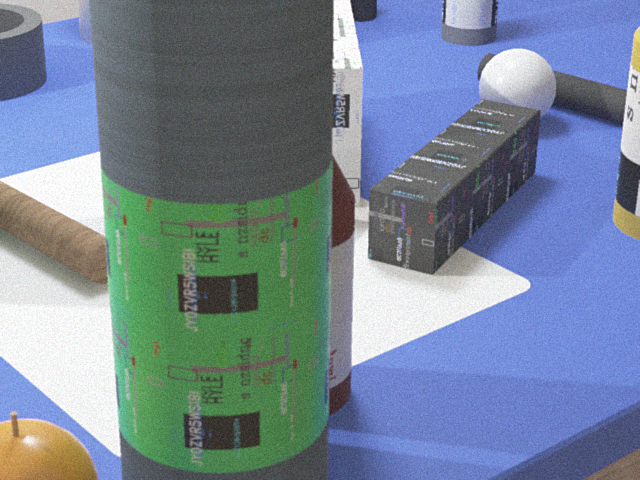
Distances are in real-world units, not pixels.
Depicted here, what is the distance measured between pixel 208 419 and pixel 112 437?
0.381 feet

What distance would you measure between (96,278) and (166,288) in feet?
0.84

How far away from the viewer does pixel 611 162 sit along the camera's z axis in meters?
0.91

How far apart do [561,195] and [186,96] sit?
452mm

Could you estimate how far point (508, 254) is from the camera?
779mm

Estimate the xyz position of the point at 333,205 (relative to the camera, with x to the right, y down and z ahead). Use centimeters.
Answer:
(0.6, -1.5, 58.2)

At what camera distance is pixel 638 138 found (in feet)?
2.55

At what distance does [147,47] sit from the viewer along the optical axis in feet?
1.47

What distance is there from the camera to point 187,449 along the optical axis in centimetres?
51.5

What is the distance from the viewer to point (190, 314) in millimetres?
488

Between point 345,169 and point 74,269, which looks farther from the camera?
point 345,169

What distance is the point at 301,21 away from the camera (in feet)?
1.49

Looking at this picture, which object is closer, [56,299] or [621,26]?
[56,299]

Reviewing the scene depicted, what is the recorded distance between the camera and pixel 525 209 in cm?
83.6

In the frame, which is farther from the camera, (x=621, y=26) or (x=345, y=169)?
(x=621, y=26)

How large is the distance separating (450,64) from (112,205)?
0.64 metres

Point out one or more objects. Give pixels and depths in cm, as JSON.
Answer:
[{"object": "box", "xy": [452, 186], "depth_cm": 75.4}]

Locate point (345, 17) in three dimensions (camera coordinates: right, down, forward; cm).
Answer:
(1.7, -14.8, 88.5)
